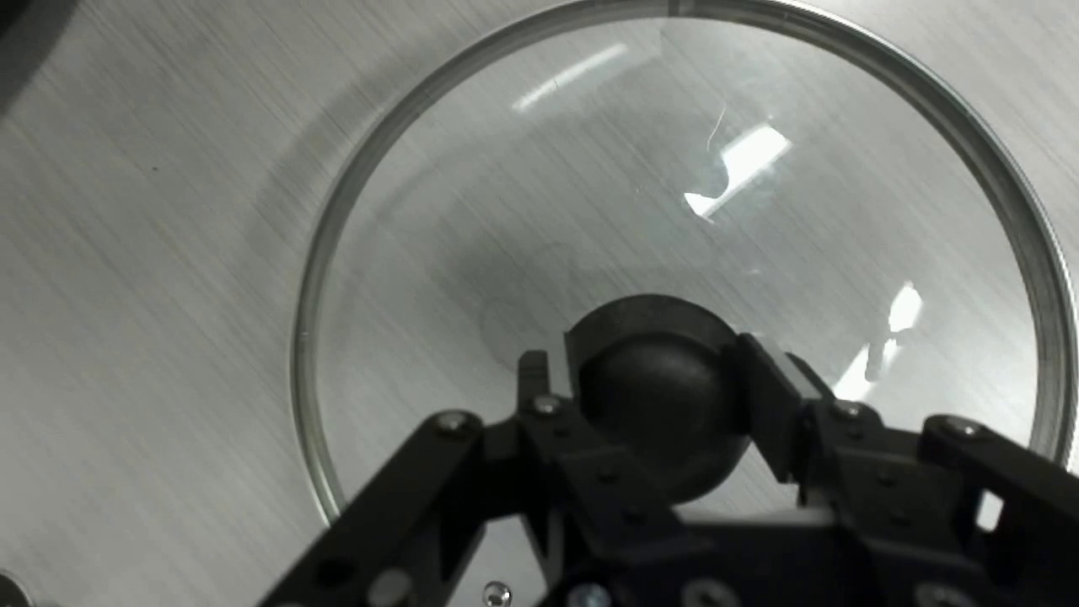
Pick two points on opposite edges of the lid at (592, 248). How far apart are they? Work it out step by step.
Actual size ≈ 21.7 cm
Opposite edges: (307, 271), (1043, 214)
Apparent size = sqrt((1043 - 307)^2 + (271 - 214)^2) = 738 px
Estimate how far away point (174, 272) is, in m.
0.27
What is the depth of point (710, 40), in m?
0.22
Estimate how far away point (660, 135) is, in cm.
22.7
